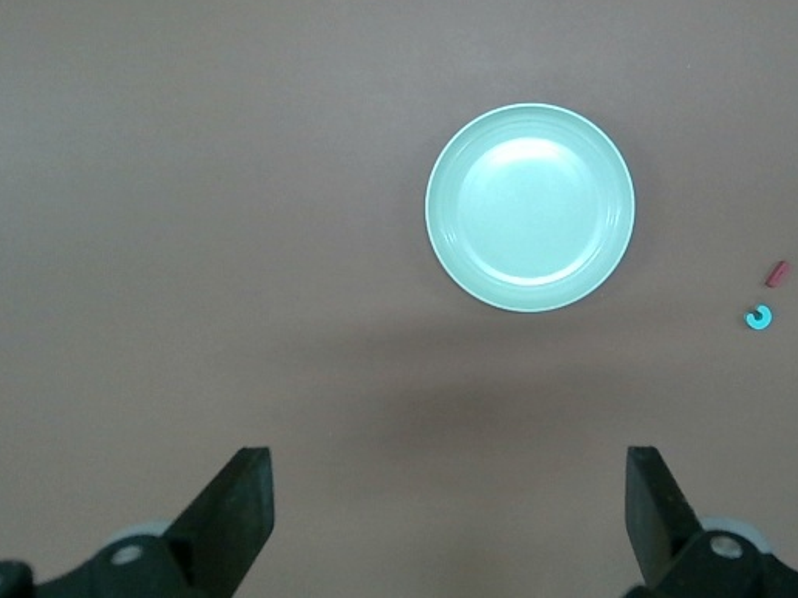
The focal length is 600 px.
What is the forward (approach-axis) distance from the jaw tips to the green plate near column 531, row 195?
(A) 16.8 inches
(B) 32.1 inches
A
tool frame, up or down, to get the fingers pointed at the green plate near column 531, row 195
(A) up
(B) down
A
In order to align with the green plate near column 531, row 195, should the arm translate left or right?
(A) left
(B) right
B
